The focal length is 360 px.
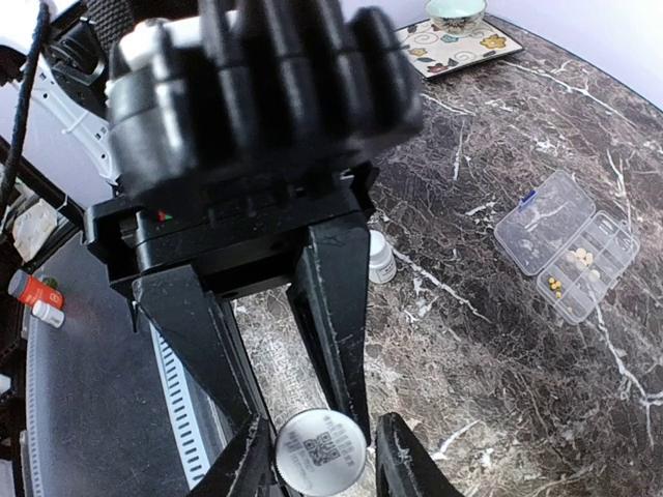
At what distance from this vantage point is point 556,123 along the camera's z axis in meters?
0.406

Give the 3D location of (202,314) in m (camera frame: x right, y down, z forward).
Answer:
(-0.033, 0.018, 0.094)

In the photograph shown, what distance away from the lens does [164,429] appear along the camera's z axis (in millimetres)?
367

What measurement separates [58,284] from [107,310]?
0.226m

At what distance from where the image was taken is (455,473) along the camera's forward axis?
258mm

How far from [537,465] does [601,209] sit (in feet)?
0.948

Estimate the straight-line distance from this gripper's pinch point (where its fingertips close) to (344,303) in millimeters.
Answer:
38

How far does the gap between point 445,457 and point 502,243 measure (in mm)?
227

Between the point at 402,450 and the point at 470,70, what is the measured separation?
61.3 centimetres

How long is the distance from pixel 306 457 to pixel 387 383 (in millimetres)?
259

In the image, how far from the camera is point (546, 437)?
24.4 centimetres

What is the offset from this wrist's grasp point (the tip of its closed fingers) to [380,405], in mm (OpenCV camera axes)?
(56, 97, 221)

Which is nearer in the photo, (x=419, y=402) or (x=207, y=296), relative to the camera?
(x=207, y=296)

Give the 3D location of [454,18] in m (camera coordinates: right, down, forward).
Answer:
(0.233, -0.406, 0.504)

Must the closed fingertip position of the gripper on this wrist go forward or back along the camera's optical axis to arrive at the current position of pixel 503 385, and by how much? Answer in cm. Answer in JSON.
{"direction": "forward", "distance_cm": 19.0}

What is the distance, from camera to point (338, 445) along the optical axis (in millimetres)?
87

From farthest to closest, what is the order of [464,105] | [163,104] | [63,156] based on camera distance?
[63,156] → [464,105] → [163,104]

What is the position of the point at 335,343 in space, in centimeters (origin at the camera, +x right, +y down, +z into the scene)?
(0.4, 2.8, 10.5)

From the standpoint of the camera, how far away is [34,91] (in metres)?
0.296

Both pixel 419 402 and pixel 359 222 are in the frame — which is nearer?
pixel 359 222

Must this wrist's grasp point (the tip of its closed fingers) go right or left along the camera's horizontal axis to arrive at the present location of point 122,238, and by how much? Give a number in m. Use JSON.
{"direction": "left", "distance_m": 0.064}

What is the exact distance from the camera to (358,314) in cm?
10.7

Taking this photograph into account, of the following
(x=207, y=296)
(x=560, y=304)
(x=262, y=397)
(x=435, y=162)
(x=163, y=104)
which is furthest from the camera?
(x=435, y=162)

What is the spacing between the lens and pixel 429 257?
0.377 meters

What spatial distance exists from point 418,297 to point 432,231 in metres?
0.083

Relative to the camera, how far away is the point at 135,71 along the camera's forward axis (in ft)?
0.087

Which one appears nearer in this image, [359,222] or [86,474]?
[359,222]
